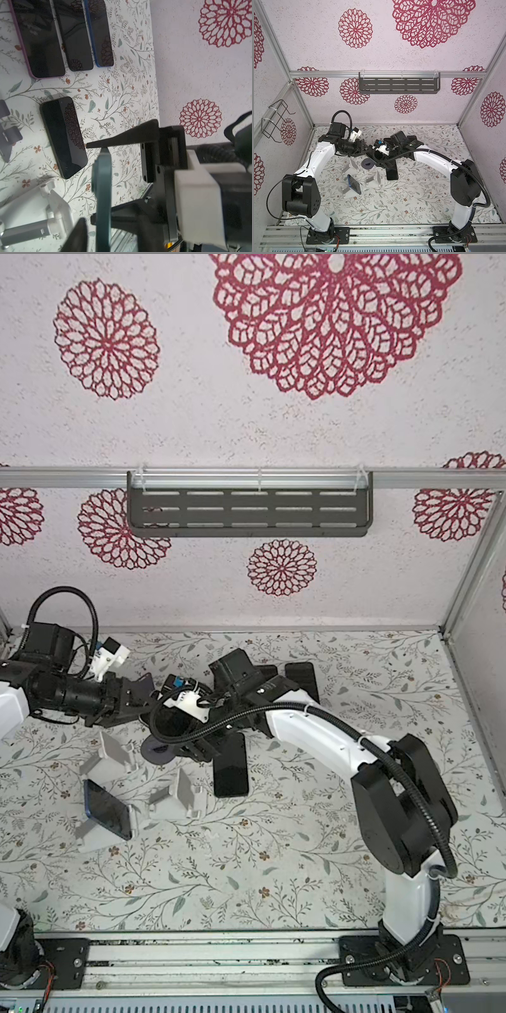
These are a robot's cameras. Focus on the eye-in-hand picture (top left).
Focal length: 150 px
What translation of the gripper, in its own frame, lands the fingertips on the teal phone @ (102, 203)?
Left by 0.6 centimeters, up by 2.0 centimeters, back by 0.1 centimeters
